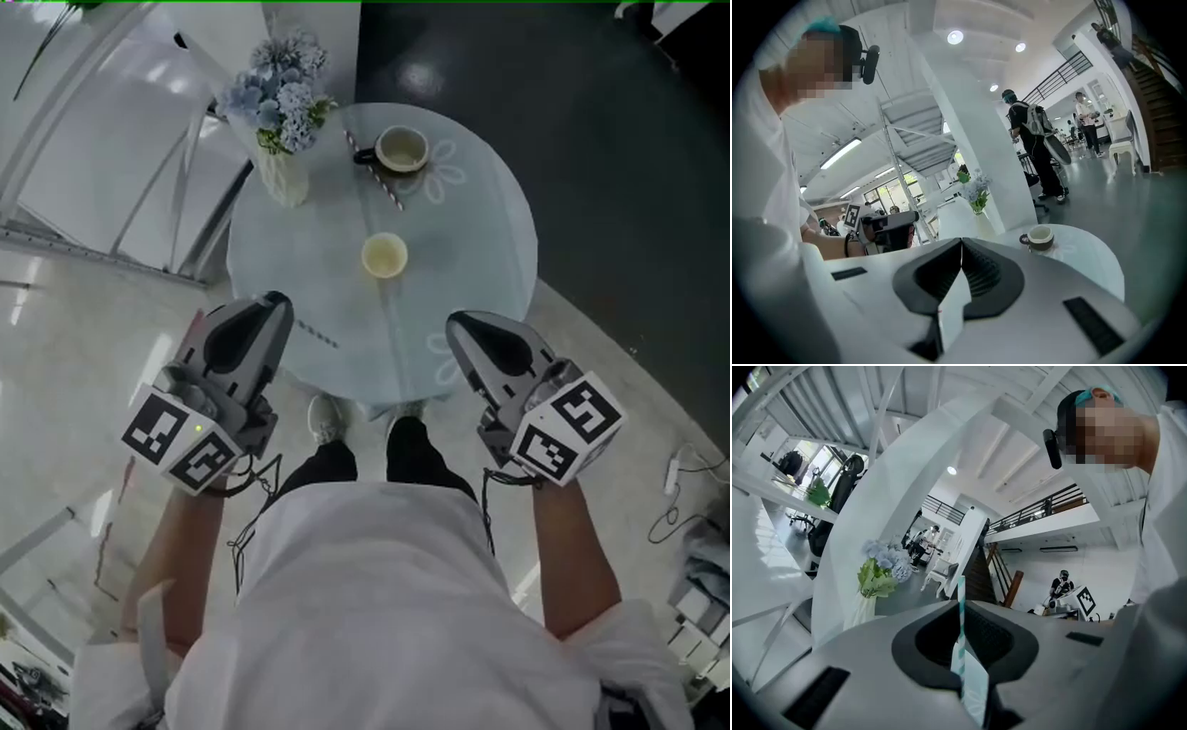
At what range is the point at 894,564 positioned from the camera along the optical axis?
233 mm

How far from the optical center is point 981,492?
5.649 metres

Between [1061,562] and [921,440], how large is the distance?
385.0cm

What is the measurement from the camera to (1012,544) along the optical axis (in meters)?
4.336

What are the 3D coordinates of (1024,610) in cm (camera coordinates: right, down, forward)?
(197.8, 191.9, 306.2)

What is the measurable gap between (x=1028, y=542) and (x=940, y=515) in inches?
158.68

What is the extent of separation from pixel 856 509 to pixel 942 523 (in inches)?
208.18

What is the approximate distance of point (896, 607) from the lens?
4.647ft

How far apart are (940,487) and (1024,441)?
4.255 meters

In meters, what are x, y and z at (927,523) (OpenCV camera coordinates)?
(-1.544, -1.166, 5.441)

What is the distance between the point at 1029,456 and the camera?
3225 millimetres

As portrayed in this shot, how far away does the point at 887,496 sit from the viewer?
0.359 metres

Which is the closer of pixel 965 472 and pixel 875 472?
pixel 875 472

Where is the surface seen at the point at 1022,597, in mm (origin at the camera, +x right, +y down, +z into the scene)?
(2023, 1603, 3355)

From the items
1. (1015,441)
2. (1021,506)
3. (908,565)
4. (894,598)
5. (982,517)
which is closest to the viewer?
(908,565)

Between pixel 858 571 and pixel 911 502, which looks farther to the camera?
pixel 911 502

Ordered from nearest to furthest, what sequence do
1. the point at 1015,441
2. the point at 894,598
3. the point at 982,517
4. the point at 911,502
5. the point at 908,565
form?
the point at 908,565 < the point at 911,502 < the point at 894,598 < the point at 982,517 < the point at 1015,441

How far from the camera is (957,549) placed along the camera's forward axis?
322.1cm

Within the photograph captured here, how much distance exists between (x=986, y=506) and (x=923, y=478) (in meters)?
5.896

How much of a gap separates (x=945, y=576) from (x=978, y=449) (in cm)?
508.5

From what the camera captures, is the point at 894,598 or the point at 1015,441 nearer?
the point at 894,598

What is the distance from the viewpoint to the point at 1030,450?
3.080 meters

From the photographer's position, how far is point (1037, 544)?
3400 mm
